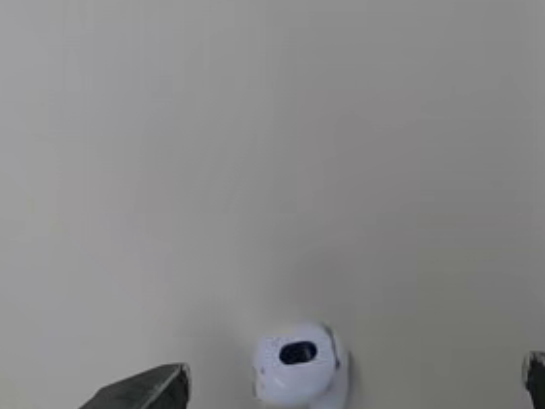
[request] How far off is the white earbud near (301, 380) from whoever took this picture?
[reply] 126 mm
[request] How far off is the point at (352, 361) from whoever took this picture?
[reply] 127 mm
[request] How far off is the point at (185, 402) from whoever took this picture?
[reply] 107 mm
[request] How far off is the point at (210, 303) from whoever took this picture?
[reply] 129 mm
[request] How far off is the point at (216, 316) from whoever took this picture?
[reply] 129 mm
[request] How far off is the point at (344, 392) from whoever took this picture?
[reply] 126 mm
